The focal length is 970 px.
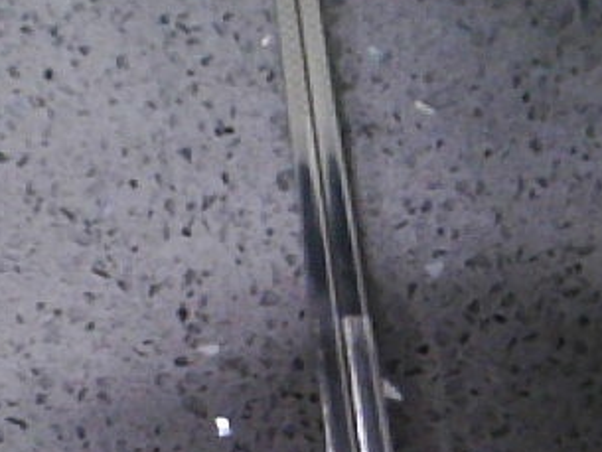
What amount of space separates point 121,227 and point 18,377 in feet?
0.105

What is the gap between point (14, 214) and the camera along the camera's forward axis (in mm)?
171

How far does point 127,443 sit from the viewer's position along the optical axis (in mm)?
166

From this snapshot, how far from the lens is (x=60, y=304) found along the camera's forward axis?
0.169m

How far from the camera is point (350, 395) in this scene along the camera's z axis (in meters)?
0.165

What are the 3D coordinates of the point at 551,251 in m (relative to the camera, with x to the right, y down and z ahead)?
(0.042, 0.004, 0.167)

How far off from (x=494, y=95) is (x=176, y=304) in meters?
0.065

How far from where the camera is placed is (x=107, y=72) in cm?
17.3

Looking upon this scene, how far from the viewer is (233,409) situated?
0.166 m

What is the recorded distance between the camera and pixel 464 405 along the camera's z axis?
16.5cm

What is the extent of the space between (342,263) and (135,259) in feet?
0.119

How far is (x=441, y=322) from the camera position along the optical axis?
16.7 centimetres

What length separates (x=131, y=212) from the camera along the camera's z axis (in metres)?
0.170

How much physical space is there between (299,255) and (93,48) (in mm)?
52

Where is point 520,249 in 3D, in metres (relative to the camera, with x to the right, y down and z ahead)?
(0.037, 0.004, 0.167)

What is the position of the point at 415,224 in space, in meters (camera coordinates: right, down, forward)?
(0.020, 0.000, 0.168)

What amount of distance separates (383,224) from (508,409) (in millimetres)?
38

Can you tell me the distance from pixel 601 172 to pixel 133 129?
8.1 cm
